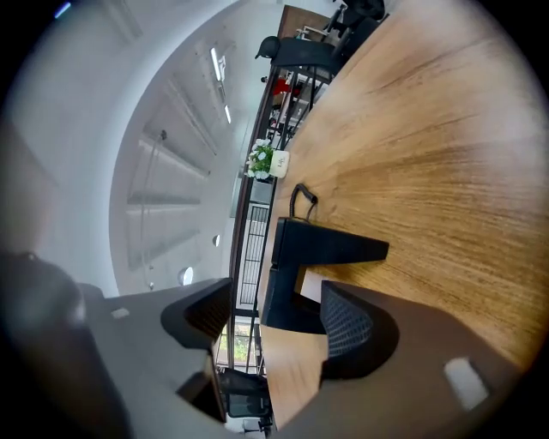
how far is it the surface at (181,150) to the point @ (316,253)
A rough figure will do.
Approx. 15ft.

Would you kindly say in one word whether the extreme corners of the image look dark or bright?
Dark

depth of the surface at (214,231)
A rough figure will do.
Approx. 18ft.

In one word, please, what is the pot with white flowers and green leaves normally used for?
Decoration

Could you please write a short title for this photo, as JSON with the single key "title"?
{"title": "Gripper Reaching Toward a Black Object on a Wooden Table"}

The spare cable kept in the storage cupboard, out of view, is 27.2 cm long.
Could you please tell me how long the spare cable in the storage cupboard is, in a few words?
27.2 cm long

